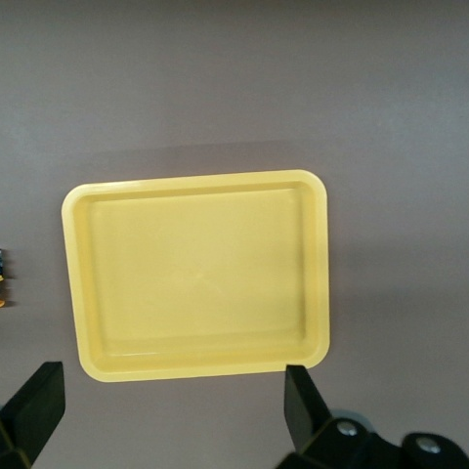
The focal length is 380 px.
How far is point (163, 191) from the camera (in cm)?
48.9
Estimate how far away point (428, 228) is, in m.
0.506
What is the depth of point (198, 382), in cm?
53.5
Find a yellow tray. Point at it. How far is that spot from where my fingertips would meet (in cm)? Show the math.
Where the fingertips would meet: pixel (178, 373), depth: about 16.4 cm
Yellow tray: pixel (197, 274), depth: about 51.3 cm
Ahead = object depth - fingertip depth = 51.3 - 16.4 = 34.9 cm
Right of the fingertips: about 0.3 cm
Down from the fingertips: about -0.8 cm
Distance = sqrt(ahead^2 + right^2 + down^2) = sqrt(34.9^2 + 0.3^2 + (-0.8)^2) = 34.9 cm
